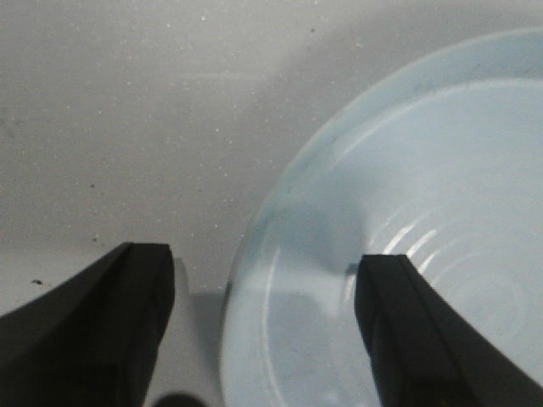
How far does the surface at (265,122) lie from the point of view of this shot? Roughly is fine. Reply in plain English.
The camera's distance to the surface at (265,122) comes out to 13 centimetres.
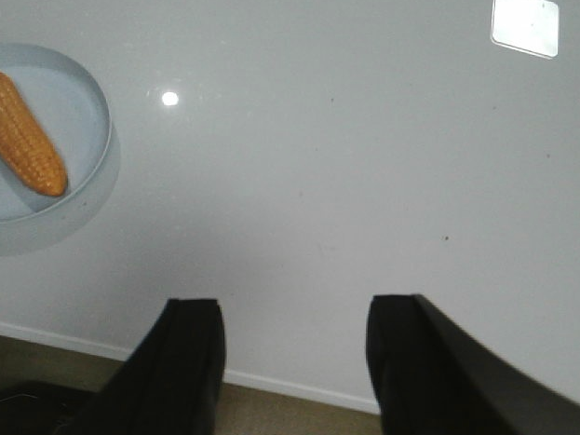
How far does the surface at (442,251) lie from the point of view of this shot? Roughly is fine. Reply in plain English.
The camera's distance to the surface at (442,251) comes out to 45 centimetres.
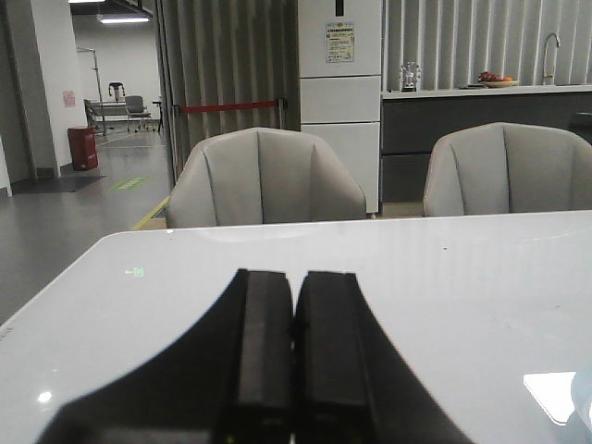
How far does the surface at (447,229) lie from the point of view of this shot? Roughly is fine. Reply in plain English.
The camera's distance to the surface at (447,229) comes out to 84 centimetres.
